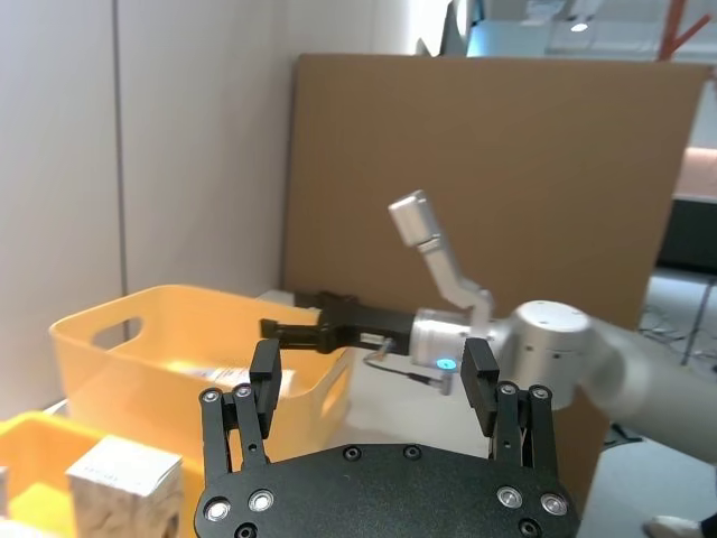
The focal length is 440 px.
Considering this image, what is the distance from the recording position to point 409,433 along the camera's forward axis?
56.5 cm

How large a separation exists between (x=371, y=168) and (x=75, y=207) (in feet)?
1.792

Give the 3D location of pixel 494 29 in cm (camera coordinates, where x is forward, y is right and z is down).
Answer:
(414.3, 130.2, -228.7)

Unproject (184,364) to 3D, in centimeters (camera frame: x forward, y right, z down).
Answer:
(61.9, -24.4, 13.2)

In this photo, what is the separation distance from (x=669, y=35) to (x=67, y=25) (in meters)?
1.209

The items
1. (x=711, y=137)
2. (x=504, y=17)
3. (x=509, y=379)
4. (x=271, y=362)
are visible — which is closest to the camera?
(x=271, y=362)

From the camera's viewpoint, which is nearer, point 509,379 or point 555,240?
point 509,379

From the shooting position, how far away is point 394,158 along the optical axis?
2.864 ft

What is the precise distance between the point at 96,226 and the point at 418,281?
0.588 m

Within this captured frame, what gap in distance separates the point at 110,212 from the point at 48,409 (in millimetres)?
243

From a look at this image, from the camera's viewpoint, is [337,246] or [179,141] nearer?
[179,141]

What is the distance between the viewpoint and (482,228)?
84.1 cm

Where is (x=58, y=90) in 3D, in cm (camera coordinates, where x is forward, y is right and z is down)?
(45.6, -31.2, -18.9)

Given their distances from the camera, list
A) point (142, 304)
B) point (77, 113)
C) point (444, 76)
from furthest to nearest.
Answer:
point (444, 76), point (142, 304), point (77, 113)

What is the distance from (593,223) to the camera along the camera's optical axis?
0.769 m

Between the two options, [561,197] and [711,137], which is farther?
[711,137]

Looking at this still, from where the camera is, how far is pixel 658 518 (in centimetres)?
128.5

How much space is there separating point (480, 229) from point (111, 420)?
2.198 feet

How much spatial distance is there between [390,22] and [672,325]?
281.7 centimetres

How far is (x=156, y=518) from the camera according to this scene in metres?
0.287

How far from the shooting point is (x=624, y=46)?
3789 mm

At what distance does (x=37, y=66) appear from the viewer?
1.414 ft

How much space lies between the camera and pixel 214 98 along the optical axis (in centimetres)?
69.5
